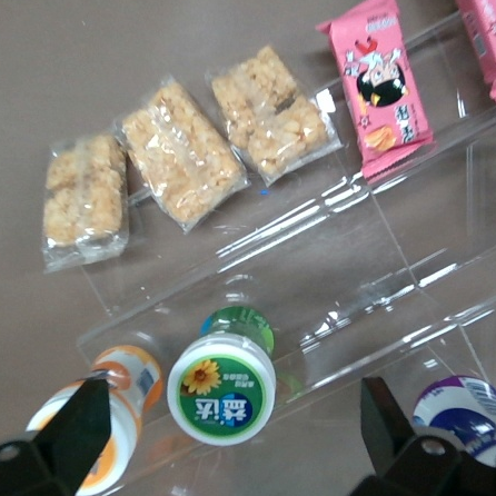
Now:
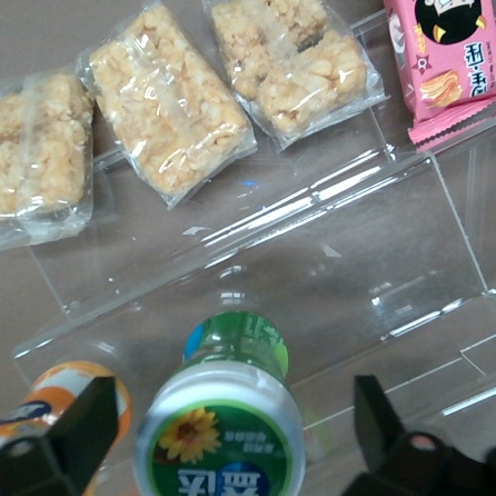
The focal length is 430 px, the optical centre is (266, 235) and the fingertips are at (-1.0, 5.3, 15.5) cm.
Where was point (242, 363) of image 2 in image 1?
[234, 334]
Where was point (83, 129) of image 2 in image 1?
[120, 176]
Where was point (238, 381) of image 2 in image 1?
[230, 343]
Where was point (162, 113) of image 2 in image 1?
[178, 163]
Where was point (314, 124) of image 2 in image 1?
[289, 166]
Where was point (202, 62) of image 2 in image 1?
[206, 125]
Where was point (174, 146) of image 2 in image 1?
[187, 187]
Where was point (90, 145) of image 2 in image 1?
[125, 187]
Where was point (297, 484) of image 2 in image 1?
[269, 407]
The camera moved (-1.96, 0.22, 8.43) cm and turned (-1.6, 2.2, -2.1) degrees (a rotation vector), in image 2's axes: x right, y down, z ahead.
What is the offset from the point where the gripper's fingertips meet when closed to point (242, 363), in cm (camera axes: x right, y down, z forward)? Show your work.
Match in image 1: (234, 334)
Lens distortion: small
With the camera's turn undone = (234, 334) rotated by (1.6, -2.2, 2.1) degrees = (214, 320)
Disparity in y = 320 - 363 = -43 px
Pixels from centre = 320 - 235 = 85 px
Depth = (focal length * move down - pixels from centre * move ahead) / disparity = (430 * 0.22 - 85 * 8.43) / (-43) = (94.6 - 716.55) / (-43) = -621.95 / (-43) = 14.5 cm
Right of the camera = (x - centre x) * depth / focal length = (242 - 266) * 14.5 / 430 = -0.8 cm
Down from the camera = (y - centre y) * depth / focal length = (363 - 235) * 14.5 / 430 = 4.3 cm
From the fingertips = (right, down, depth) - fingertips = (-0.8, 4.3, 14.5) - (-1.0, 5.3, 15.5) = (0.2, -1.0, -1.0) cm
Would closing now pinch that exact spot? maybe
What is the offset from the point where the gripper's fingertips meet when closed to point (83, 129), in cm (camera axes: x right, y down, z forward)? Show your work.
Match in image 1: (120, 176)
Lens distortion: small
With the camera's turn undone = (120, 176) rotated by (1.6, -2.2, 2.1) degrees = (103, 157)
Disparity in y = 157 - 129 = 28 px
Pixels from centre = 157 - 235 = -78 px
Depth = (focal length * move down - pixels from centre * move ahead) / disparity = (430 * 0.22 - (-78) * 8.43) / 28 = (94.6 - (-657.54)) / 28 = 752.14 / 28 = 26.9 cm
Right of the camera = (x - centre x) * depth / focal length = (83 - 266) * 26.9 / 430 = -11.4 cm
Down from the camera = (y - centre y) * depth / focal length = (129 - 235) * 26.9 / 430 = -6.6 cm
From the fingertips = (right, down, depth) - fingertips = (-11.4, -6.6, 26.9) - (-1.0, 5.3, 15.5) = (-10.4, -11.9, 11.4) cm
Would closing now pinch that exact spot? no
